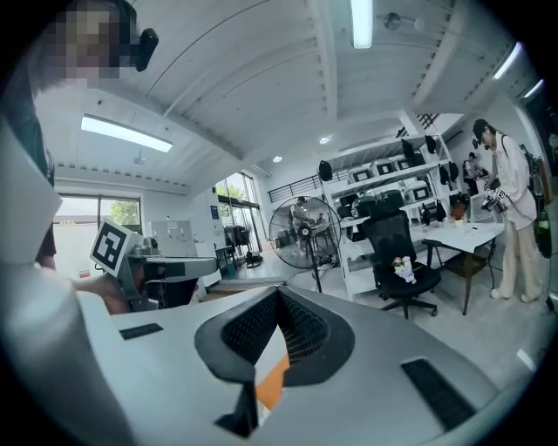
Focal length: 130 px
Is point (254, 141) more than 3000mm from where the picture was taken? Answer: no
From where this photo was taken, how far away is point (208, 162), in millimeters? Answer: The camera is 2609mm from point (208, 162).
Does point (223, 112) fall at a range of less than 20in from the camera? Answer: no
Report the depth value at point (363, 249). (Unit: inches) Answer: I'd estimate 57.4in.
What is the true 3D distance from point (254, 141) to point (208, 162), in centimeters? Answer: Looks like 112.8cm.
